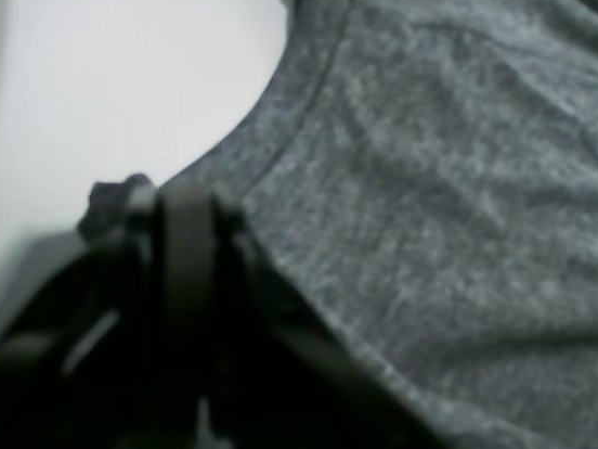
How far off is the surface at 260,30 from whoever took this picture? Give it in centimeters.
22.1 cm
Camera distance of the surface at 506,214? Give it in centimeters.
22.8 cm
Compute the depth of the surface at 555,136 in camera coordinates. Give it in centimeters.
25.3 cm
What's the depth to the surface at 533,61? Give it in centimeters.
26.0 cm
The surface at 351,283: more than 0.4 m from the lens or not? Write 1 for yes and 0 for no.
0
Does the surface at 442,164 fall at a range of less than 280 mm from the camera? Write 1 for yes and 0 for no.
1
